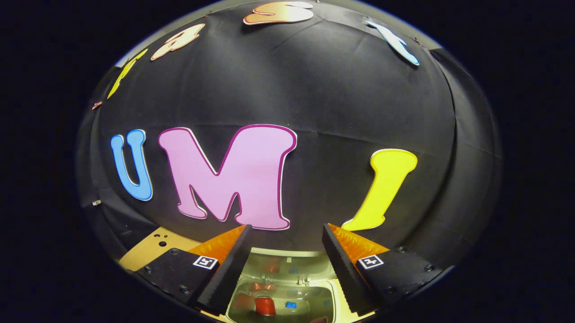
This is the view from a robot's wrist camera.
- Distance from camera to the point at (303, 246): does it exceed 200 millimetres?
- Yes.
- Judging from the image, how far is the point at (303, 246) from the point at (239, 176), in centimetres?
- Approximately 34.8 centimetres.
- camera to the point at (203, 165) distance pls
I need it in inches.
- 11.5 inches or so.
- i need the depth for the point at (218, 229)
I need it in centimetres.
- 39.4 centimetres.
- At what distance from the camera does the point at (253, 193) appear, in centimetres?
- Depth: 32.1 centimetres.
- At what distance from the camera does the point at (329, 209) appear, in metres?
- Its depth is about 0.340 metres.
